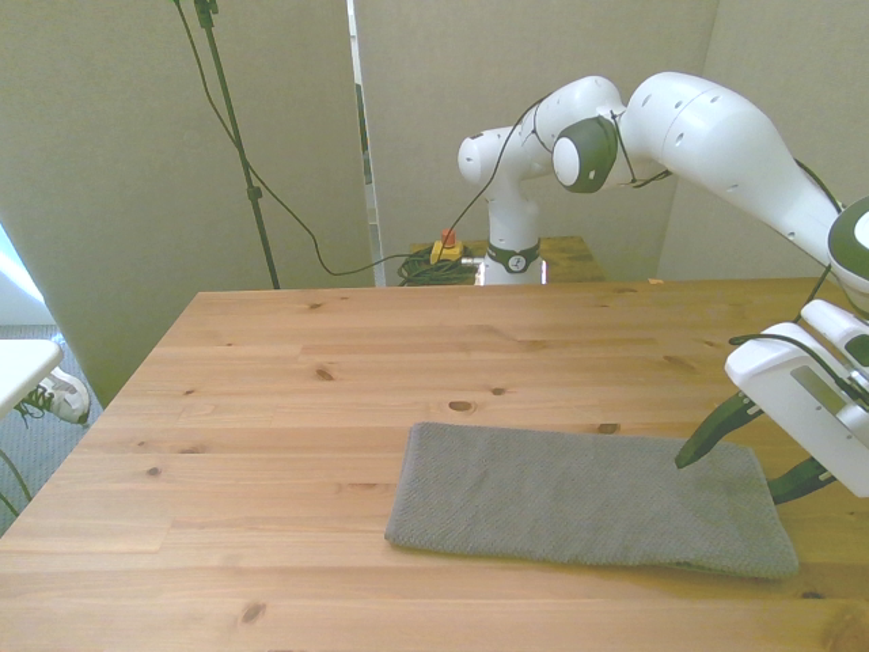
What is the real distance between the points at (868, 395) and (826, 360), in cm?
6.1
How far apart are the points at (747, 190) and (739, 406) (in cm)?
28.4
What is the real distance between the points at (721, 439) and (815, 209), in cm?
31.6
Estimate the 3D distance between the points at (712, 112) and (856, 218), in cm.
21.2
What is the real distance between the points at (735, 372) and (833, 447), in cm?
11.7
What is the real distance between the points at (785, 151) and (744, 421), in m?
0.331
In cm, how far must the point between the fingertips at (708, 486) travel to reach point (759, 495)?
5.0
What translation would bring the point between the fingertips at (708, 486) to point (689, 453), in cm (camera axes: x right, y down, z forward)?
-2.8, -3.9, -1.8
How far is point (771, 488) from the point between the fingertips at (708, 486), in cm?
6.0
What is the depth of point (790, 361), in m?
0.464
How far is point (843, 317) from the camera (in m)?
0.448
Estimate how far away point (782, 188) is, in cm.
62.6
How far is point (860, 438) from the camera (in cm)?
48.3
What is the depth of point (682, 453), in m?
0.539
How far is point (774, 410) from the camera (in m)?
0.485
